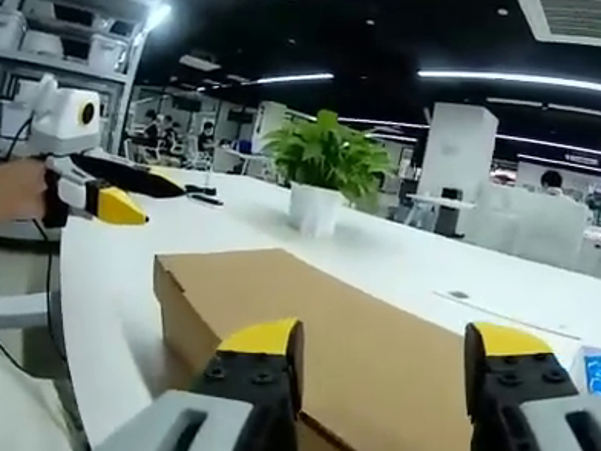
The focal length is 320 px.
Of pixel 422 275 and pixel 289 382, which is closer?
pixel 289 382

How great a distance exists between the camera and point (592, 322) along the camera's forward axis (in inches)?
15.74

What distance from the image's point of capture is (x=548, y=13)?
4.919 ft

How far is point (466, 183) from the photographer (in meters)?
4.891

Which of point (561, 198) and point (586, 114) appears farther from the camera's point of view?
point (586, 114)

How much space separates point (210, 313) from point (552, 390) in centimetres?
19.2

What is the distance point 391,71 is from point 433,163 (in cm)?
184.6

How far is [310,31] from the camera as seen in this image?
3567mm

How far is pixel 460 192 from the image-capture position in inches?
193.88

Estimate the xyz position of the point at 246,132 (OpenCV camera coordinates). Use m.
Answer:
(-1.008, -1.603, 5.530)

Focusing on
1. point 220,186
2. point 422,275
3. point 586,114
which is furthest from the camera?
point 586,114

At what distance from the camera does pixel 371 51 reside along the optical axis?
12.102ft

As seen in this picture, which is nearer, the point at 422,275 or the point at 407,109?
the point at 422,275

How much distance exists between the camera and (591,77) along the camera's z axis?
2.169 metres

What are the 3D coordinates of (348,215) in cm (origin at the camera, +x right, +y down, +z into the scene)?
(19.1, -3.9, 126.8)

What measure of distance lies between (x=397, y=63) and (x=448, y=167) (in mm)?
2110

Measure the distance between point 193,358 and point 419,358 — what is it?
16.7 cm

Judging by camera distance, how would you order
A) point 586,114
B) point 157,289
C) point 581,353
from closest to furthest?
point 581,353
point 157,289
point 586,114

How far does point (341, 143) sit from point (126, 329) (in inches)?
26.21

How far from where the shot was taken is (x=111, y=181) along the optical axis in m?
0.317

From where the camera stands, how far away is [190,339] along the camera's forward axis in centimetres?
22.4

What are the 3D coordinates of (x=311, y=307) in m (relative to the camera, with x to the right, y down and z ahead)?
(0.007, 0.062, 0.240)
